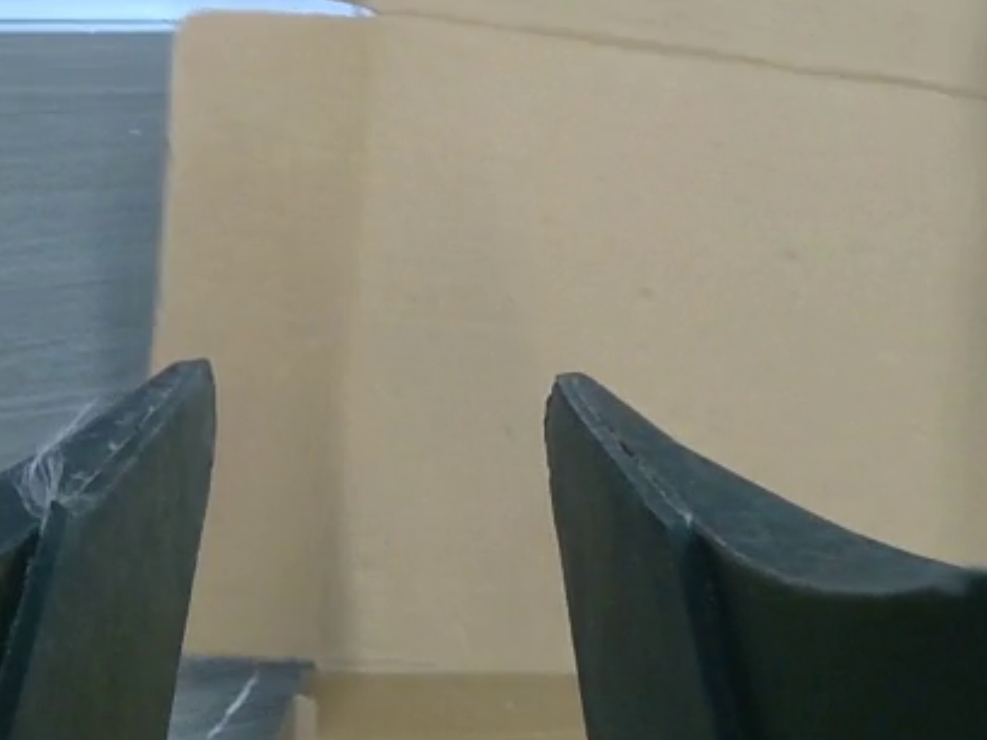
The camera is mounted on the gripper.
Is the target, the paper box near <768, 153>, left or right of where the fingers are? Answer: Should be right.
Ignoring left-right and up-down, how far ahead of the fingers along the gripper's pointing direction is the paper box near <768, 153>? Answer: 12.7 centimeters more.
